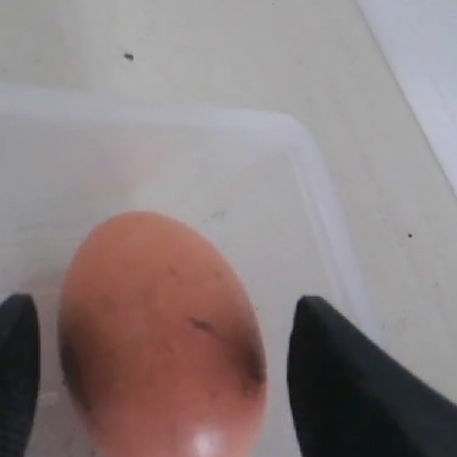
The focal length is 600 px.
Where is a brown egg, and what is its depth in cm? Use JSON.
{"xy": [162, 349], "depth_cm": 10.6}
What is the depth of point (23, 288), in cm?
15.1
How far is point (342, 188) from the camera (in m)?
0.243
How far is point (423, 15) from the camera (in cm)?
29.1
